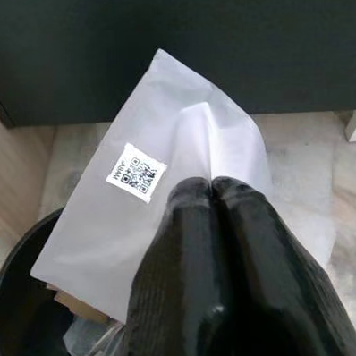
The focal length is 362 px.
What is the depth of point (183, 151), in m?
0.120
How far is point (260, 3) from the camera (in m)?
0.499
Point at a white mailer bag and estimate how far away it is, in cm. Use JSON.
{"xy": [158, 198], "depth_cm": 11.5}
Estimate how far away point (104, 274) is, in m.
0.110
